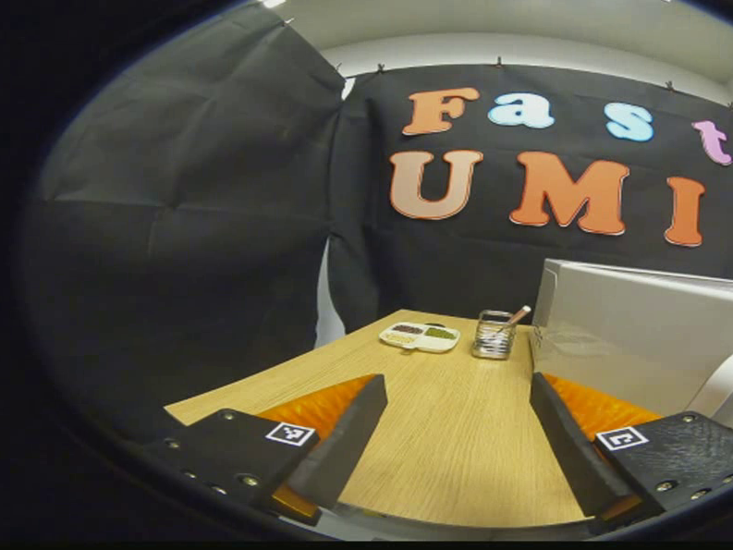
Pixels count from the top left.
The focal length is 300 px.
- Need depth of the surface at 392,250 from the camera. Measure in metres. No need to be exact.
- 1.01 m
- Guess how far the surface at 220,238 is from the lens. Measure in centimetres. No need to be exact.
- 77 cm
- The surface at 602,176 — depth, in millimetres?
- 625 mm
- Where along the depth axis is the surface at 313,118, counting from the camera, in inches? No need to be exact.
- 40 in
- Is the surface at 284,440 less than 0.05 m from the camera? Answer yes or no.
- no
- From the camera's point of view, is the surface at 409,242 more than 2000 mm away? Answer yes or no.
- no
